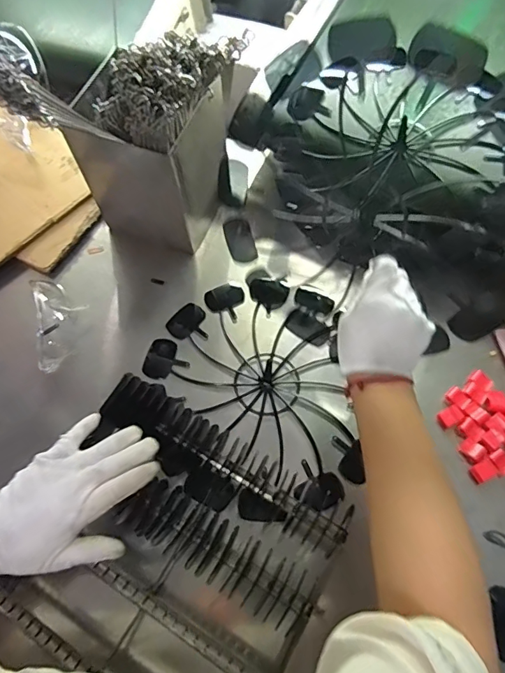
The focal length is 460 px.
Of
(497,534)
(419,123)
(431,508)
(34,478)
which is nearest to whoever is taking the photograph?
(431,508)

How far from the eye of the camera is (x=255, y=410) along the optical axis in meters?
0.599

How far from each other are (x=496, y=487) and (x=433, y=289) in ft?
0.827

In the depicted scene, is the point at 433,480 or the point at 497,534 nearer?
the point at 433,480

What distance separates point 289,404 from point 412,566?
27.7cm

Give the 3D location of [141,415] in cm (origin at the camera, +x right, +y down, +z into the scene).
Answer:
(-12.4, 8.8, 51.8)

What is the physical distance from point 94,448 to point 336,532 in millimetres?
260

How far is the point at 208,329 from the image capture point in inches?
26.09

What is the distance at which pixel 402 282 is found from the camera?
1.544 feet

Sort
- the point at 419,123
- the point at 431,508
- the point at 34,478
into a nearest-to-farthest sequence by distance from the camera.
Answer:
the point at 431,508 → the point at 34,478 → the point at 419,123

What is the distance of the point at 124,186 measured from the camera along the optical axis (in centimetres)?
75.4

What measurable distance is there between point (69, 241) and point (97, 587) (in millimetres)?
511

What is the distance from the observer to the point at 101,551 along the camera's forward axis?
42.1 cm

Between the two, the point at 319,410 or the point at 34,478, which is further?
the point at 319,410

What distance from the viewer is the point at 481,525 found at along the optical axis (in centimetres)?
53.2

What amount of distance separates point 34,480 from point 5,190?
0.522 meters

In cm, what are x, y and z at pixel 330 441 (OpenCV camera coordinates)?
(9.7, 13.0, 57.7)

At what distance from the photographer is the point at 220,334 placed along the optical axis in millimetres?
657

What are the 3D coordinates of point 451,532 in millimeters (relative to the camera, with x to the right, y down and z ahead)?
(150, 149, 352)

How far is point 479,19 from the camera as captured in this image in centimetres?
66.1

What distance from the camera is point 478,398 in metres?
0.591

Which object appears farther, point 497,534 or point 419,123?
point 419,123

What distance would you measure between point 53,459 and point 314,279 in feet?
1.403
